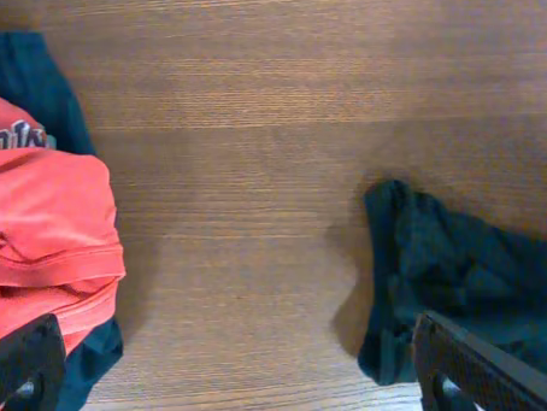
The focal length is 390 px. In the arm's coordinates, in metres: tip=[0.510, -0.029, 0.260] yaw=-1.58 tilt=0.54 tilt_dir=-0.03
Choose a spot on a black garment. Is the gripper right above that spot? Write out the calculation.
Black garment: pixel (3, 65)
Spot straight below the gripper: (236, 255)
Gap right in the image ≈ -0.197 m
Gap up in the image ≈ 0.159 m
Image right, in the arm's axes = (cos(yaw), sin(yaw)) = (cos(-1.58), sin(-1.58)) = (-0.009, -1.000)
Image up, in the arm's axes = (-sin(yaw), cos(yaw)) = (1.000, -0.009)
Move = gap right * image right + gap up * image up = -0.197 * (-0.009, -1.000) + 0.159 * (1.000, -0.009) = (0.161, 0.196) m
Target = tip + move = (0.510, -0.029) + (0.161, 0.196) = (0.671, 0.167) m
Distance to move = sqrt(0.161^2 + 0.196^2) = 0.254 m
Lined up (within 0.02 m)? 0.254 >= 0.02, so no
